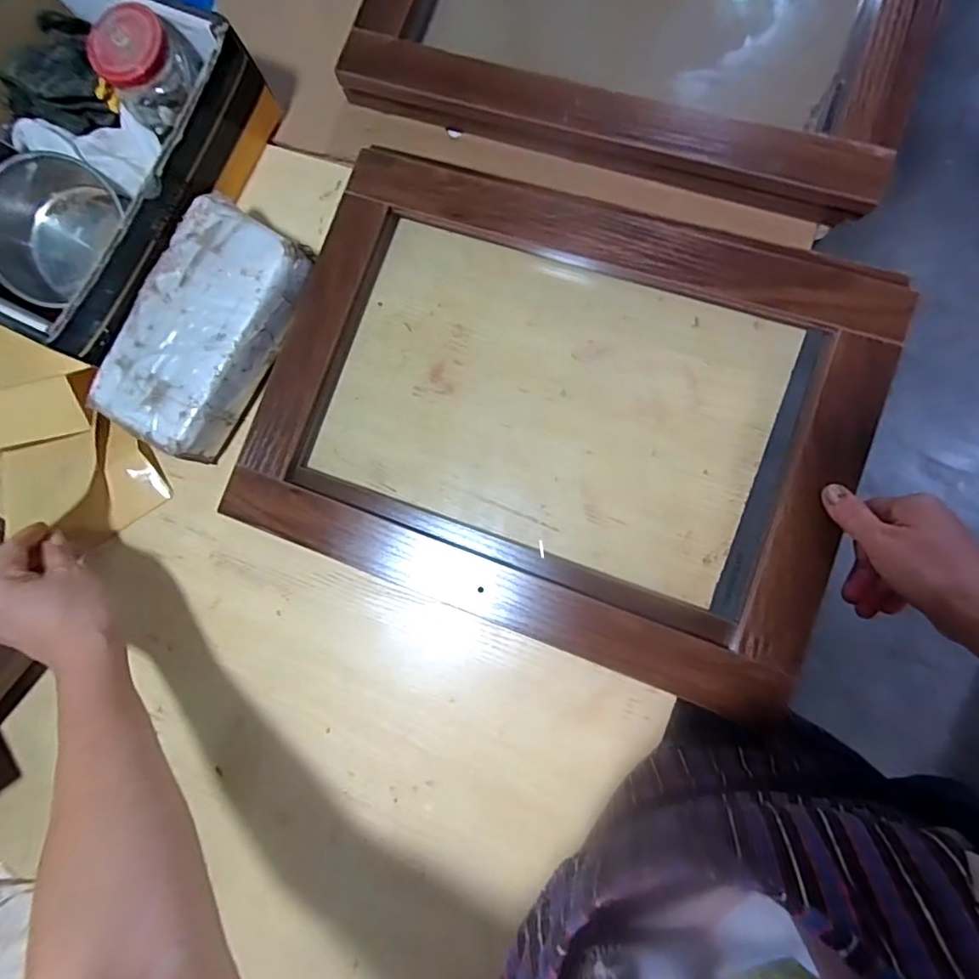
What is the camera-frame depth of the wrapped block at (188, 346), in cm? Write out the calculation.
Edge pixels: (261, 220), (144, 442)
Actual size across the view ≈ 21.9 cm
Apparent size = √((261 − 144)² + (442 − 220)²) = 251 px
Focal length ≈ 530 px
Distance = focal length × actual size / apparent size = 530 × 21.9 / 251 = 46.2 cm
